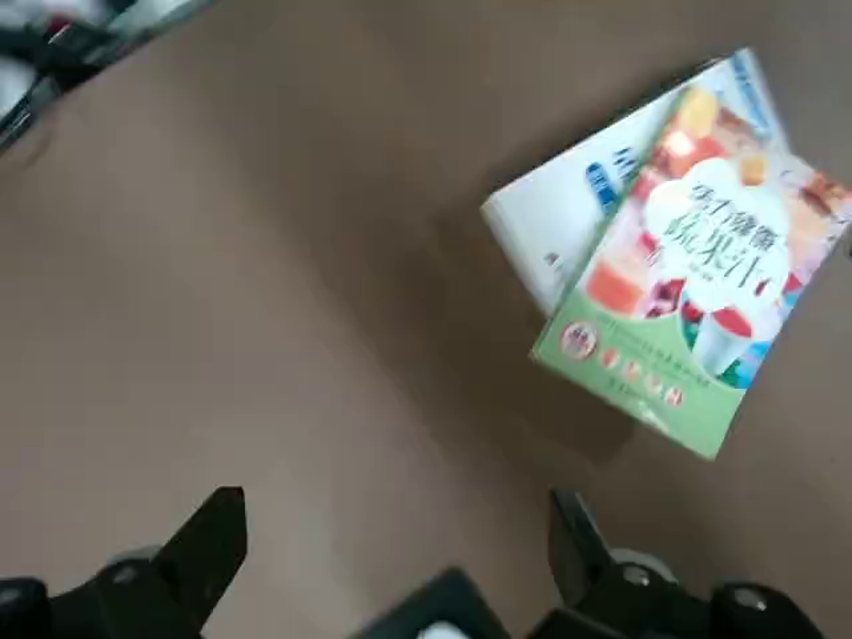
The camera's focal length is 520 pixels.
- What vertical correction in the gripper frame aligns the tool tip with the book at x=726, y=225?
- 9.9cm up
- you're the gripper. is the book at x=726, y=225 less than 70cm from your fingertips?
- yes
